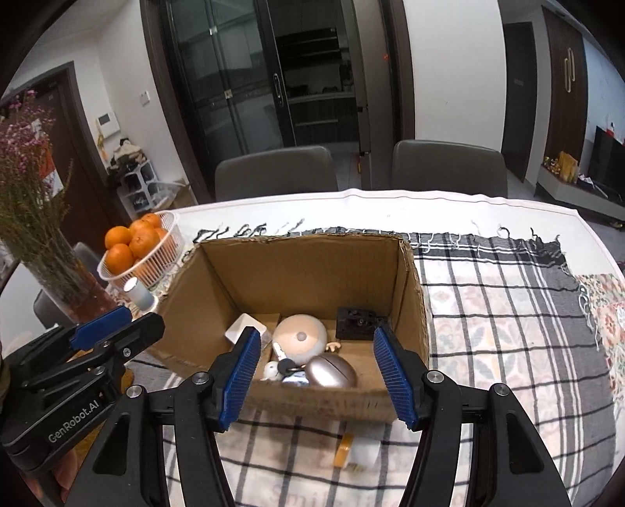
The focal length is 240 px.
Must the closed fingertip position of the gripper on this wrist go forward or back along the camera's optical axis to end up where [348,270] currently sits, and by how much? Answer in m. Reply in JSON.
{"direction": "forward", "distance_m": 0.129}

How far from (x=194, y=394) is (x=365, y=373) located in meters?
0.24

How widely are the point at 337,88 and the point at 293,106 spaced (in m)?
0.68

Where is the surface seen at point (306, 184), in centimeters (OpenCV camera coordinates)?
(-2.5, -22.5, 61.7)

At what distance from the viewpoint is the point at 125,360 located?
92 mm

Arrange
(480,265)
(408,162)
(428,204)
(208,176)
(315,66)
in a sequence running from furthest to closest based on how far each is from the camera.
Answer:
(315,66)
(208,176)
(408,162)
(428,204)
(480,265)

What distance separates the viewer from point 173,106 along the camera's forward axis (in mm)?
1148

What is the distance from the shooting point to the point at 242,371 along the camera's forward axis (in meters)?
0.09

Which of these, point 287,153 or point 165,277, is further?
point 287,153

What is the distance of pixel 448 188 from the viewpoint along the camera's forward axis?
567mm

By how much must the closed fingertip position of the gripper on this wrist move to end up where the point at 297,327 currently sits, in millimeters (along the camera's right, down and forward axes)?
(-24, 37, 163)

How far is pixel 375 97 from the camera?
1177 mm

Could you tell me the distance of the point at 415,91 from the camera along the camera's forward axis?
0.93m

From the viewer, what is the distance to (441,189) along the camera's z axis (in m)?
0.57

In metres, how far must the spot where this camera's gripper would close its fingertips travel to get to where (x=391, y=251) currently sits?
0.14

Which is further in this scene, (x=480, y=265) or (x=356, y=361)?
(x=480, y=265)

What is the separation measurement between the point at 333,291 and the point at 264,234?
11.02 inches

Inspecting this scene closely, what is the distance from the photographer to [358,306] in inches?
11.75

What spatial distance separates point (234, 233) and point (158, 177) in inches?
62.82

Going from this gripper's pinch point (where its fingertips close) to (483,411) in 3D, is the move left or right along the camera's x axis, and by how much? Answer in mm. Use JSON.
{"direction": "right", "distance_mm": 57}

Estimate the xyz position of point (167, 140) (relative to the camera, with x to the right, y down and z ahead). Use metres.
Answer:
(-1.061, -0.919, 1.296)

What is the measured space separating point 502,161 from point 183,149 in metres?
1.81

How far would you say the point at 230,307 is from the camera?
327 millimetres

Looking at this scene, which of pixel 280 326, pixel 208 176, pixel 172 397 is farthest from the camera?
pixel 208 176

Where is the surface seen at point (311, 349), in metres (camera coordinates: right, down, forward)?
(-0.005, 0.096, 0.275)

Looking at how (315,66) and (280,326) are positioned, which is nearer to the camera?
(280,326)

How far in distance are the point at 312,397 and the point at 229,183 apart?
666 millimetres
